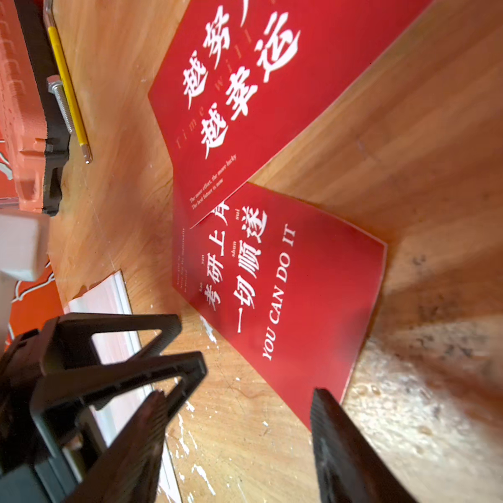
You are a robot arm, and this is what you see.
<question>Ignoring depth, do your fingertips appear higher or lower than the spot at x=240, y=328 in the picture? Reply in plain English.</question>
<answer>In the picture, the fingertips appear lower than the spot at x=240, y=328.</answer>
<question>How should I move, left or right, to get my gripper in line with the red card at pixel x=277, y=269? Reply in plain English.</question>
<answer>Right for the red card at pixel x=277, y=269.</answer>
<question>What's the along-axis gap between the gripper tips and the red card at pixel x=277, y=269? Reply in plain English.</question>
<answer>4.9 centimetres along the approach axis.</answer>
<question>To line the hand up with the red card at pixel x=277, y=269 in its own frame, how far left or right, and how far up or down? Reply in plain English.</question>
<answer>Shift 1.6 centimetres to the right and 2.1 centimetres up.</answer>
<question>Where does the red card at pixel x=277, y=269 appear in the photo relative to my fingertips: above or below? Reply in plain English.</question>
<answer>In the photo, the red card at pixel x=277, y=269 is above the fingertips.</answer>
